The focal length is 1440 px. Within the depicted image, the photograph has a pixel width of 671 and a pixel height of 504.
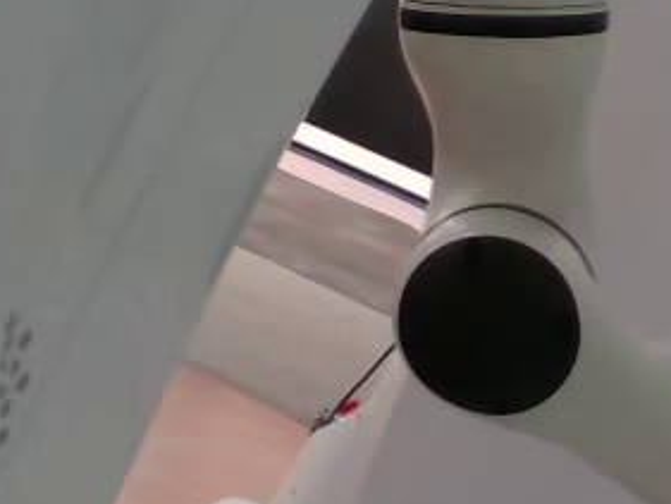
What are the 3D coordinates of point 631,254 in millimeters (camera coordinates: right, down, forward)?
(177, 2, 855)

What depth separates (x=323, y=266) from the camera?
565.6 cm

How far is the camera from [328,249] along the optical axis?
580.8cm

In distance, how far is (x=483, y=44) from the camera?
17.83 inches

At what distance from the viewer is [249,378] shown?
411.5 centimetres

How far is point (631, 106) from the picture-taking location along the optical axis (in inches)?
33.69

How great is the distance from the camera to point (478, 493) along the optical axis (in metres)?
0.89

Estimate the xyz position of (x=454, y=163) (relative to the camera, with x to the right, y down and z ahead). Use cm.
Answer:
(4.0, -2.9, 48.0)

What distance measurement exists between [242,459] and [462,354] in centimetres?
314.3

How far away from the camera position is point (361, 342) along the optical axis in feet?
15.82

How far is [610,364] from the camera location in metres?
0.47

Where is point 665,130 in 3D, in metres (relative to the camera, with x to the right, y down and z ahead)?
(0.197, -0.072, 0.848)

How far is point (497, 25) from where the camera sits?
0.45 meters
